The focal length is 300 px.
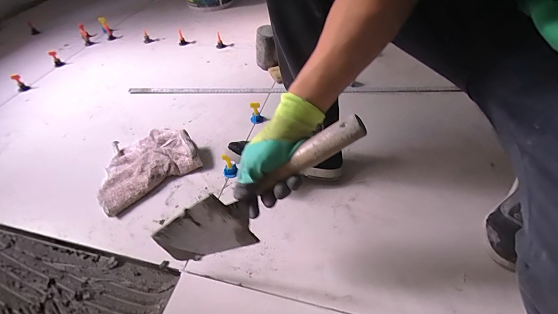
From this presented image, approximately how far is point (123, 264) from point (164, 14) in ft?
3.855

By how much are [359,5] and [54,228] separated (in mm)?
653

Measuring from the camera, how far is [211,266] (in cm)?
52.8

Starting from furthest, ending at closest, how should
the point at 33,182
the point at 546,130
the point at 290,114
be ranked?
1. the point at 33,182
2. the point at 290,114
3. the point at 546,130

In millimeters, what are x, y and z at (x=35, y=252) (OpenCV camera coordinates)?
(-460, 180, 574)

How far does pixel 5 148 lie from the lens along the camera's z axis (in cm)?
74.4

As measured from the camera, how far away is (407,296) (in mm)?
477

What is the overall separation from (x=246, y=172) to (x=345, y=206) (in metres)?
0.277

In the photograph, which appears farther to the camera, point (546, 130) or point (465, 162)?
point (465, 162)

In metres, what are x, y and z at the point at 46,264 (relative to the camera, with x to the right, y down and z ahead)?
(-0.425, 0.196, 0.556)

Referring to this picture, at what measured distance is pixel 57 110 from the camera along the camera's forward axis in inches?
33.63

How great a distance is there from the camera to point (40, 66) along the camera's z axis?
976 mm

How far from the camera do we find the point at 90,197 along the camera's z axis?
65.2 centimetres

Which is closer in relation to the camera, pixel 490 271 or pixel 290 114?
pixel 290 114

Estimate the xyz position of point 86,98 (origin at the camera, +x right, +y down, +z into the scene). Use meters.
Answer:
(-0.565, -0.171, 0.893)

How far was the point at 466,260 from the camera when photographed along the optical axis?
0.502m

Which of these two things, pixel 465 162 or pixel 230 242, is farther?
pixel 465 162

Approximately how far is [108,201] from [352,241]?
0.476 meters

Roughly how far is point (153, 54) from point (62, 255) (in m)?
0.759

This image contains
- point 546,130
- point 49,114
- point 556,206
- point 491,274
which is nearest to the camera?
point 556,206

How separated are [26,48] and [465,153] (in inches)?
55.97

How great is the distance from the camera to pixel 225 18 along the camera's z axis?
127.8cm

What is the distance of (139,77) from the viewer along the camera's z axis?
96.6 centimetres
